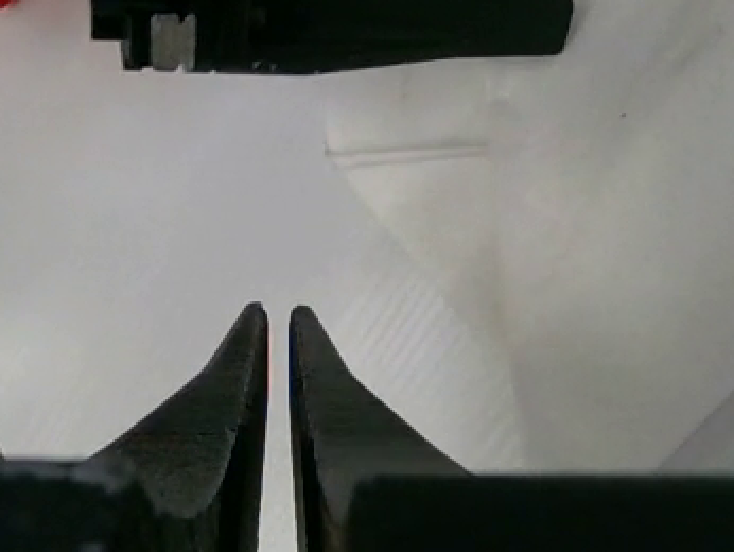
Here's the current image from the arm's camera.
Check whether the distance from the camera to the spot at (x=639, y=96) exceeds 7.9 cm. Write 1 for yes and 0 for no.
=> 1
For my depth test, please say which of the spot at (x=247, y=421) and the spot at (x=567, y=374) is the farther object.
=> the spot at (x=567, y=374)
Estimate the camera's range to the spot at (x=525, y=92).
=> approximately 19.5 cm
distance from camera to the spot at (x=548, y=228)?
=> approximately 19.1 cm
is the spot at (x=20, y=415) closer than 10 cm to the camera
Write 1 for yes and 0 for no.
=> 0
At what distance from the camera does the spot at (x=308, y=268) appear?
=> approximately 22.8 cm
